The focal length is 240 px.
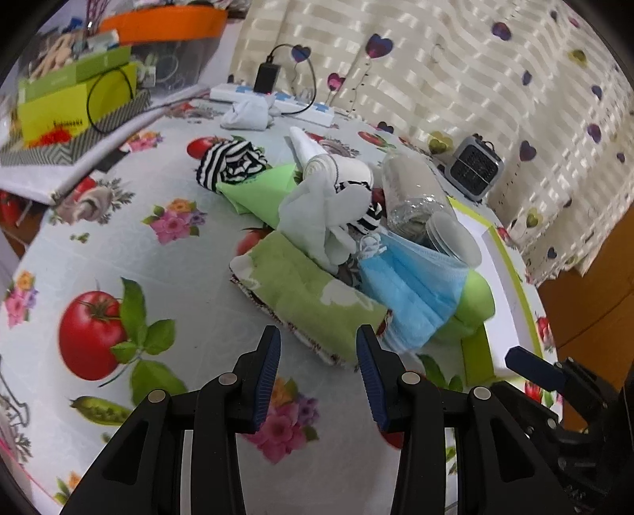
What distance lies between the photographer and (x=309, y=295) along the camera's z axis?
150 mm

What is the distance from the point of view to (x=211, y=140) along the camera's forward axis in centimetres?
27.4

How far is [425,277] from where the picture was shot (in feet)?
0.560

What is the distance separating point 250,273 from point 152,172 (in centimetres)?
18.6

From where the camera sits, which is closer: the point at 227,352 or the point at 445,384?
the point at 227,352

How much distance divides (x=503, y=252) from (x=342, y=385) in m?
0.356

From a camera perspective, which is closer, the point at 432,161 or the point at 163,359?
the point at 163,359

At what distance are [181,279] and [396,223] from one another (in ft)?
0.714

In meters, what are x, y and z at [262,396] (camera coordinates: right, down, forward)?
(-0.019, 0.045, 0.077)

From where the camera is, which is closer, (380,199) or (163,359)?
(163,359)

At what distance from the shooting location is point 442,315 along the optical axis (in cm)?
16.6

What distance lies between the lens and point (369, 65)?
0.391 meters

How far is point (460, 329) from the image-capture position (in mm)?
175

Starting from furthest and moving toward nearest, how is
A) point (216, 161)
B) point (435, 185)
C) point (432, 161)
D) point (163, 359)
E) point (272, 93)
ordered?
point (432, 161) → point (272, 93) → point (435, 185) → point (216, 161) → point (163, 359)

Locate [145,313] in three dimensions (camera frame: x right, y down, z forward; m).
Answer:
(-0.117, 0.031, 0.135)

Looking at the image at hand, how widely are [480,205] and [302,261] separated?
569mm

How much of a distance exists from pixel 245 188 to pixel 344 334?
162 millimetres

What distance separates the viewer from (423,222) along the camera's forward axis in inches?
9.66

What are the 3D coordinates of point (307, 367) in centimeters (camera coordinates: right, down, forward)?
(-0.6, 6.6, 15.5)

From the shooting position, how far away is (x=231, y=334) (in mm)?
151

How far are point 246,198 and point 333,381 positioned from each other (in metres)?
0.168

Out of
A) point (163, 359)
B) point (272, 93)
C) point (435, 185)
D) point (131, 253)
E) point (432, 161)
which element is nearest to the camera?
point (163, 359)

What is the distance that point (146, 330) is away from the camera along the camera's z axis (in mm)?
129
